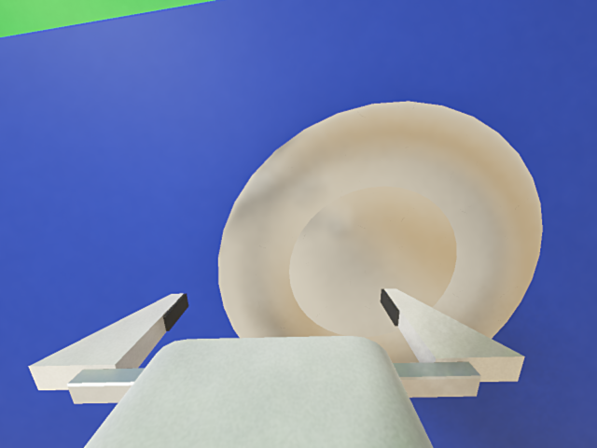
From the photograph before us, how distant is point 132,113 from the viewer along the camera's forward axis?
0.134 metres

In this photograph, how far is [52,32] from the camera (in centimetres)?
12.0

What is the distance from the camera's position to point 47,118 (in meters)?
0.133

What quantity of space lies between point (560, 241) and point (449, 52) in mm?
176

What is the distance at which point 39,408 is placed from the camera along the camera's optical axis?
207 millimetres

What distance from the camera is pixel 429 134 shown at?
0.432 feet

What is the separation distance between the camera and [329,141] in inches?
5.09

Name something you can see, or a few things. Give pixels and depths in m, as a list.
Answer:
- plate (381, 228): 0.161 m

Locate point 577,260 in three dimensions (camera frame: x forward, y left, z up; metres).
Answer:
(0.183, -0.238, -0.031)

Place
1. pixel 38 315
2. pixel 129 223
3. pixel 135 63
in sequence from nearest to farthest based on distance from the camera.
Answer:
pixel 135 63
pixel 129 223
pixel 38 315

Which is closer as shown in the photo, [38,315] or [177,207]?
[177,207]

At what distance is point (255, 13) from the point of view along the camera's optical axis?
0.399 feet

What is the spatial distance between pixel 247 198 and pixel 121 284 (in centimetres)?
13.0

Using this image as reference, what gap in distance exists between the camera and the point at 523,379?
0.226m

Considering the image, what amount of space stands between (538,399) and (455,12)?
377 millimetres

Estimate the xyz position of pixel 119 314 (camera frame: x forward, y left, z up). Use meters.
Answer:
(0.179, 0.148, -0.075)

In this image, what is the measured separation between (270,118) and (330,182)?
56 millimetres
